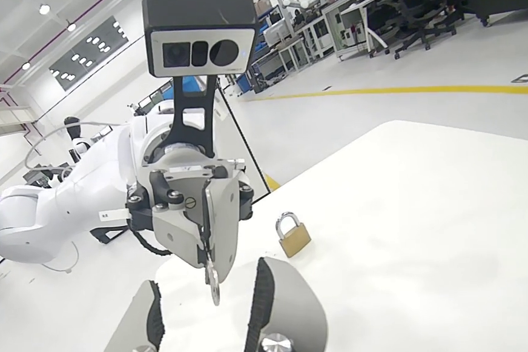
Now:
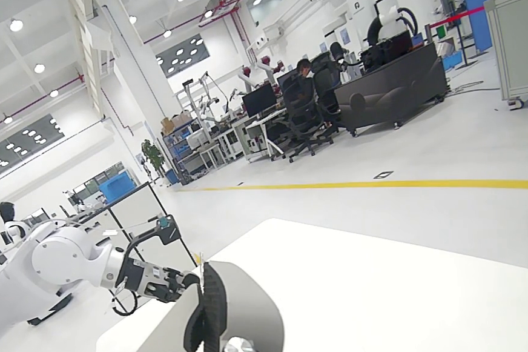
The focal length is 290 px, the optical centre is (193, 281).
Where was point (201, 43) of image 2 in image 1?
out of view
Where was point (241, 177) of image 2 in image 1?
[329, 80]
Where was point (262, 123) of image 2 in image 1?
[362, 7]
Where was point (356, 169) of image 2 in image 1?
[491, 69]
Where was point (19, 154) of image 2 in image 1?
[85, 65]
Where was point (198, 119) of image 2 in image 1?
[280, 6]
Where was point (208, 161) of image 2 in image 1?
[288, 61]
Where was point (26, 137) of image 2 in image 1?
[90, 46]
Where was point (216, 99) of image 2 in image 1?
out of view
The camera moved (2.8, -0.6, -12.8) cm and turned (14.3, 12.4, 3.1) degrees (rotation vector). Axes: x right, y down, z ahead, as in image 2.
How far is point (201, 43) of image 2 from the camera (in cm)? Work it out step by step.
In image 1: out of view, so can't triangulate
Depth by eye: about 658.6 cm
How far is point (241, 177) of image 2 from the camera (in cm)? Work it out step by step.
In image 1: (329, 80)
Lens distortion: too large to triangulate
Depth by eye: about 539.6 cm
